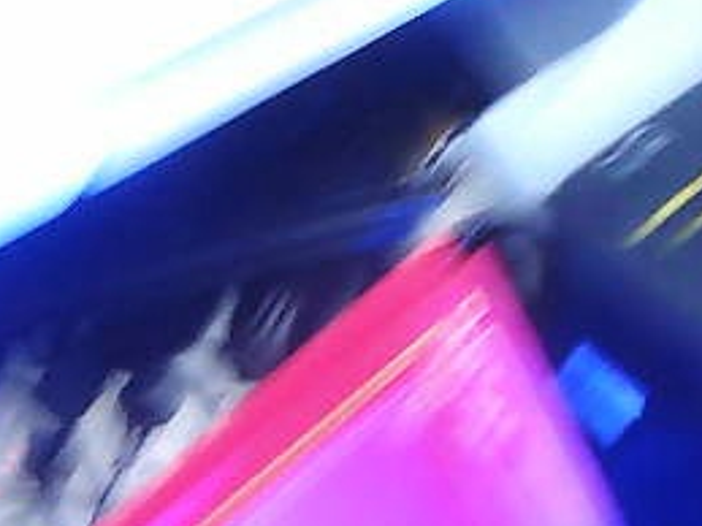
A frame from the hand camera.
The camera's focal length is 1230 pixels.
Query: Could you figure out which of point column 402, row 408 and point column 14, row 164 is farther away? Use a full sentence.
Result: Checking point column 402, row 408 against point column 14, row 164, the farther from the camera turns out to be point column 402, row 408.
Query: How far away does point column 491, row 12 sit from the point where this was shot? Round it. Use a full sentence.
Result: The range from the camera to point column 491, row 12 is 24 inches.
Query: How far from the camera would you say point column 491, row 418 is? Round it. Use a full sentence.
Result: Point column 491, row 418 lies at roughly 22 inches from the camera.
